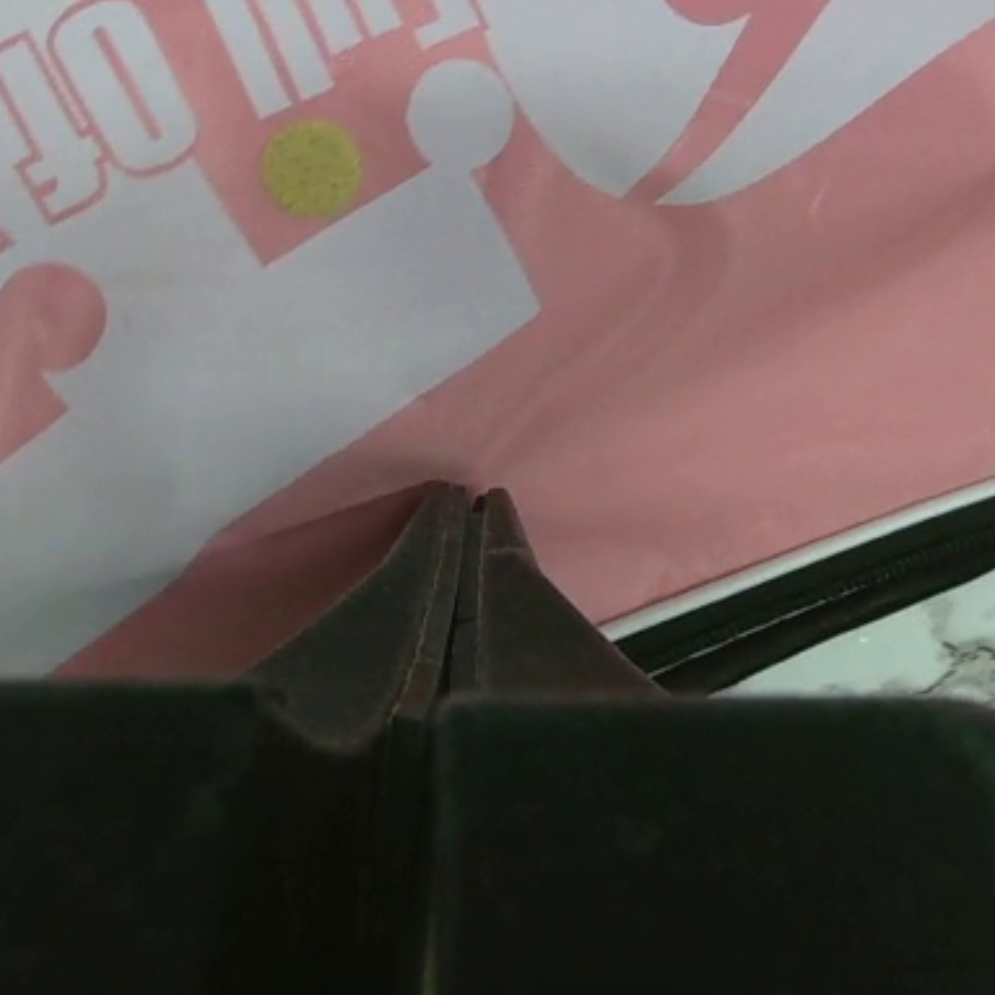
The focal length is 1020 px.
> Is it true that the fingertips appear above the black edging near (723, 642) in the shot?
Yes.
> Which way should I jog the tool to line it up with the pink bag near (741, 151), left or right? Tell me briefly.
Right, that's it.
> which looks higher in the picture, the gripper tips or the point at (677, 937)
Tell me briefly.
The gripper tips are higher in the picture.
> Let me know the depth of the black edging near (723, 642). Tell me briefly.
The depth is 7.0 inches.
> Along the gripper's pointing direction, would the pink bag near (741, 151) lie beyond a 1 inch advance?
yes
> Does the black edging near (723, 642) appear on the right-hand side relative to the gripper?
yes
